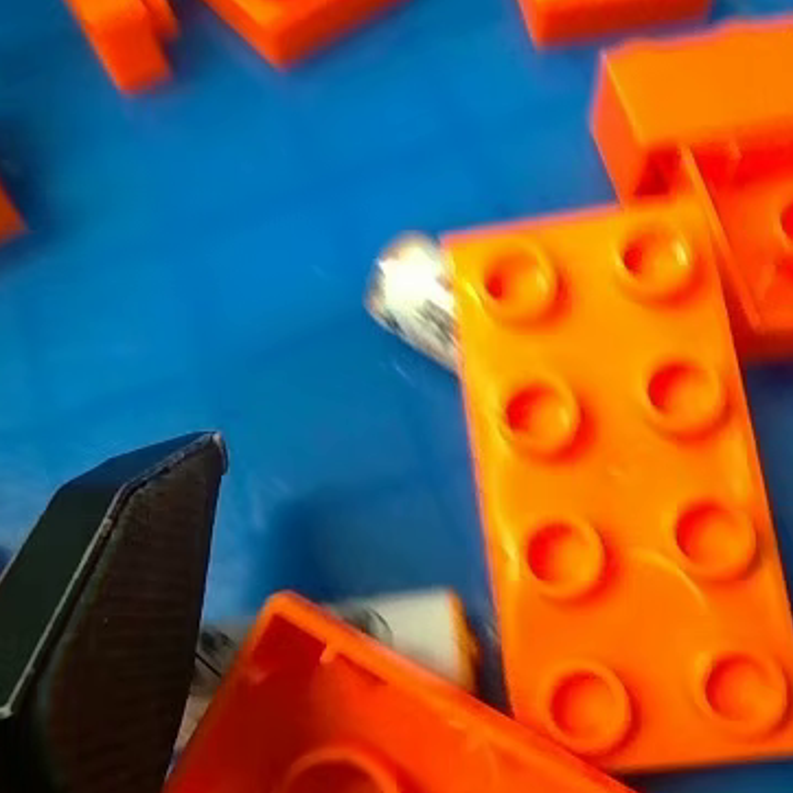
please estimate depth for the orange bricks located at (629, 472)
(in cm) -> 9.5cm
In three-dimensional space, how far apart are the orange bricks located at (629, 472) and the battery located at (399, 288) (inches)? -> 1.6in
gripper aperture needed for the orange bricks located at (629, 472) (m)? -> 0.031m
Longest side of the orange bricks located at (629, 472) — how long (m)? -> 0.062m
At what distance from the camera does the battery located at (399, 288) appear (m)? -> 0.117m
